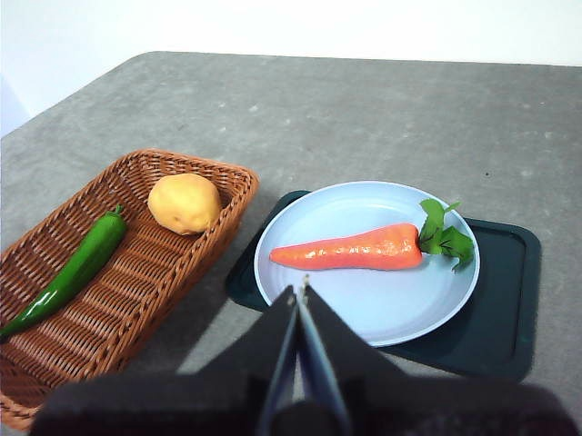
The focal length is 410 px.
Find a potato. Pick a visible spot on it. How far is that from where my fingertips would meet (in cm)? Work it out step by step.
Where the fingertips would meet: at (301, 315), depth ~ 12.3 cm
Potato: at (184, 203), depth ~ 40.0 cm
Forward = object depth - fingertip depth = 40.0 - 12.3 = 27.7 cm
Right of the fingertips ~ -11.2 cm
Down from the fingertips ~ -4.3 cm
Straight-line distance = sqrt(forward**2 + right**2 + down**2) = sqrt(27.7**2 + (-11.2)**2 + (-4.3)**2) = 30.2 cm
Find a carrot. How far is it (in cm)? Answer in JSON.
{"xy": [355, 248], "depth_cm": 37.0}
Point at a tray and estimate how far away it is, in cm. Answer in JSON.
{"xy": [496, 310], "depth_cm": 34.1}
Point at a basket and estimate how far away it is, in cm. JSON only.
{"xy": [110, 310], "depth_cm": 38.9}
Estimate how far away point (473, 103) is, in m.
0.59
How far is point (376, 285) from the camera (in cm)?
37.1
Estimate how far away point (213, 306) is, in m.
0.39
